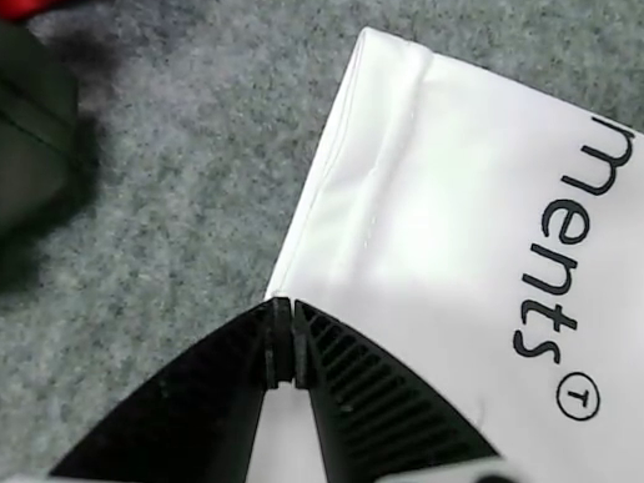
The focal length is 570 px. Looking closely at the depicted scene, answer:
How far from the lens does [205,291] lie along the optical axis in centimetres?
14.5

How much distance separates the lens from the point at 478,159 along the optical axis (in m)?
0.146

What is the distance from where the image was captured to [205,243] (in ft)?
0.476

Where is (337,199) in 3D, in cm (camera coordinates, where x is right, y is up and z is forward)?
(0.4, 1.1, 14.2)

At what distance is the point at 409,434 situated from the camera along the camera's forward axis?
0.090 m

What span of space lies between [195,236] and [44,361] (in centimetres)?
4.8

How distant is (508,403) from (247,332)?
0.069 m

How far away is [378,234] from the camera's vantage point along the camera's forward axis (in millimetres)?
142

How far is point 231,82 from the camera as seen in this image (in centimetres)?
14.8

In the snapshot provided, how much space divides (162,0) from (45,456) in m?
0.119

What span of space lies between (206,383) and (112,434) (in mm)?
19

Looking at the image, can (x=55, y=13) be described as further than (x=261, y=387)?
Yes

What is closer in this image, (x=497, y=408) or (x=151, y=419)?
(x=151, y=419)

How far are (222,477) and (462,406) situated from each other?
0.241ft

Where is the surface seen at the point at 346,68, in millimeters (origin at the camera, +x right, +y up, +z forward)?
(6, 46, 150)

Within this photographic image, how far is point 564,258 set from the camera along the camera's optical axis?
0.147 m

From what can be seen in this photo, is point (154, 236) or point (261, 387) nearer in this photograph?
point (261, 387)

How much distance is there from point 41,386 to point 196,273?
0.046 meters

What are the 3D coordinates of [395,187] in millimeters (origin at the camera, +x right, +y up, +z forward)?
(18, 14, 143)

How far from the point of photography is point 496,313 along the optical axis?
5.67 inches

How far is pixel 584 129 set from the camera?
0.149 m
